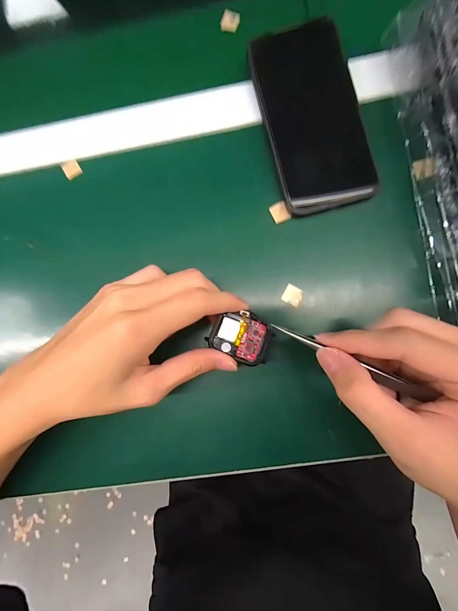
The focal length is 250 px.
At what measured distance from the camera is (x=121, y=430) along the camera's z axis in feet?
0.772

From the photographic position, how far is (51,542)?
938mm

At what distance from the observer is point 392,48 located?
212 mm

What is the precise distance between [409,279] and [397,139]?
120 millimetres

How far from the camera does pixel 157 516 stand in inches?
14.84

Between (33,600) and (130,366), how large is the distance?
1.408 metres

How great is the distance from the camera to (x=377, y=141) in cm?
23.0

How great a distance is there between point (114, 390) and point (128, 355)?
0.111ft

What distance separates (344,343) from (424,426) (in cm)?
5.7

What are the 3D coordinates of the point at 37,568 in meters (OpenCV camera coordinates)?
(-0.694, 0.954, 0.925)

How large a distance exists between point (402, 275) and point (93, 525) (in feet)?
4.233

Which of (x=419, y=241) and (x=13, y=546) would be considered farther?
(x=13, y=546)

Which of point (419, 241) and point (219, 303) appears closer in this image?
point (219, 303)

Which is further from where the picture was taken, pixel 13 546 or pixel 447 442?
pixel 13 546

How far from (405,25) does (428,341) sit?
0.248m

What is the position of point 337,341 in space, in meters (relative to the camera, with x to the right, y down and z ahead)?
(0.070, 0.023, 0.164)

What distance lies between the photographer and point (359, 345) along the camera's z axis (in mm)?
156

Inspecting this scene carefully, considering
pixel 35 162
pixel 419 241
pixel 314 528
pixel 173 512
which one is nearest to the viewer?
pixel 419 241

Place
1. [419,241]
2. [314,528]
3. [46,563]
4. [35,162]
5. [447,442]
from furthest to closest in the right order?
1. [46,563]
2. [314,528]
3. [35,162]
4. [419,241]
5. [447,442]

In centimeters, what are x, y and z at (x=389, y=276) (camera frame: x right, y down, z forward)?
(15.1, -2.7, 23.9)

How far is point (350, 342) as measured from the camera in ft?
0.524

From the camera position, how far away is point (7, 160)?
25.4 centimetres

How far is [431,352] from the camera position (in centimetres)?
13.6
